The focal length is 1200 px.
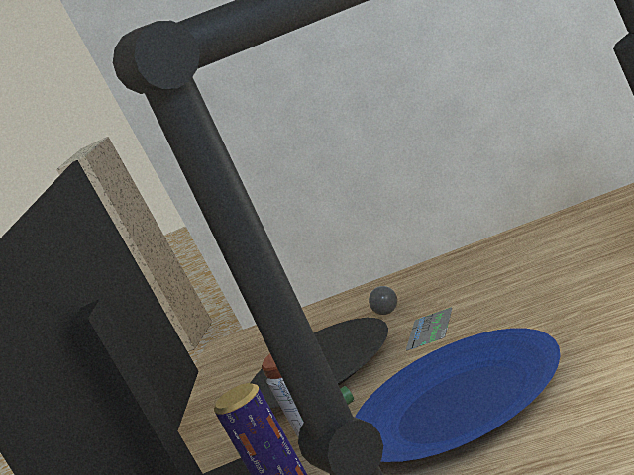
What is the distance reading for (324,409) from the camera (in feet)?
3.298

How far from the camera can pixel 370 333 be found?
5.189 feet

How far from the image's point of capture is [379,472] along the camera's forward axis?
1.039m

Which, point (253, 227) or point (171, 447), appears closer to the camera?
point (253, 227)

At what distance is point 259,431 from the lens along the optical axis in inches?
49.14

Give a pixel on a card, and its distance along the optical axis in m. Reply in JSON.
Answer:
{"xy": [429, 329], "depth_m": 1.536}

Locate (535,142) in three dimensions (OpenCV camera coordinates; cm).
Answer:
(33.1, -14.5, 183.1)

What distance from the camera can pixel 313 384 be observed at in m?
1.000

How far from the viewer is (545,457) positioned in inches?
44.51

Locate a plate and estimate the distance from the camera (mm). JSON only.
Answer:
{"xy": [460, 392], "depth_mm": 1326}

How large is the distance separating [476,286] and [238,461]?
403mm

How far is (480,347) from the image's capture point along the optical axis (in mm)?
1381

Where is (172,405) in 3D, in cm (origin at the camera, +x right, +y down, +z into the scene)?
(-17.1, 20.0, 142.3)

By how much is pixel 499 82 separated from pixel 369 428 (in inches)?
35.99

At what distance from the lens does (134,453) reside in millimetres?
1262

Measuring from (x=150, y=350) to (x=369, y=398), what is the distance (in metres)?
0.268

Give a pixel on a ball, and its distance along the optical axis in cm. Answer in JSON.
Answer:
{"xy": [382, 300], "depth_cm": 163.1}

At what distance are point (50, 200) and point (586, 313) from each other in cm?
61.9

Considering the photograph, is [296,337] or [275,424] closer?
[296,337]
